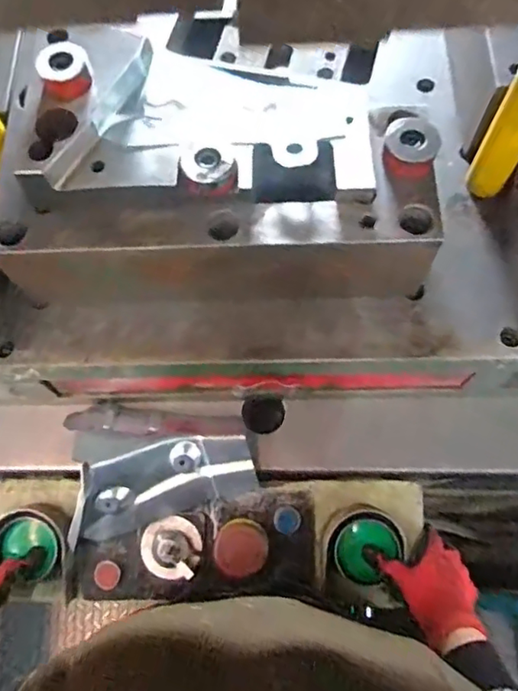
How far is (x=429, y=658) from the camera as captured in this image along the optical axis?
352mm

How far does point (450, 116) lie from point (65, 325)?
46.8cm

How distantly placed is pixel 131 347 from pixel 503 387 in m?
0.387

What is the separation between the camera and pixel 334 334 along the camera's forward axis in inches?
22.05

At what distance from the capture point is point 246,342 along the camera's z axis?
551mm

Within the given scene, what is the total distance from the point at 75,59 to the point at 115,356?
0.255 meters

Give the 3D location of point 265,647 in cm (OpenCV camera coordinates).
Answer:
(0.4, 17.5, 32.7)

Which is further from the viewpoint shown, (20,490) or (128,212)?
(20,490)

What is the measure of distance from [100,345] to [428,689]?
1.268 ft

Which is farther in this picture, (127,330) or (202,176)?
(127,330)

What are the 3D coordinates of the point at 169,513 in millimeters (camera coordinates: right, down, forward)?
(-99, 187, 627)

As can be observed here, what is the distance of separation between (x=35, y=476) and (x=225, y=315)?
322mm

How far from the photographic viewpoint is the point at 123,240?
46.6 cm

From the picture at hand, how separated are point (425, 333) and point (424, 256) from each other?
0.080 m

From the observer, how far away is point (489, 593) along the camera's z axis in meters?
1.563

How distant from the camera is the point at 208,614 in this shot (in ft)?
1.160

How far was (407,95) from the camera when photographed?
25.32 inches

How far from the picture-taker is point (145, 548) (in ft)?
2.042

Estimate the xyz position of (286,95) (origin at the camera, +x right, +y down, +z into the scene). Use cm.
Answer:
(2.5, -22.3, 50.9)

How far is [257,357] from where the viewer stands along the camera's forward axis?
0.560m

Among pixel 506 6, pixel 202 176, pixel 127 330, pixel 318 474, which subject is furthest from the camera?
pixel 318 474

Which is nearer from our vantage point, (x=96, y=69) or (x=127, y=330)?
(x=96, y=69)

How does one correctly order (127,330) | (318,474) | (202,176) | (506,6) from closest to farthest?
(506,6) < (202,176) < (127,330) < (318,474)
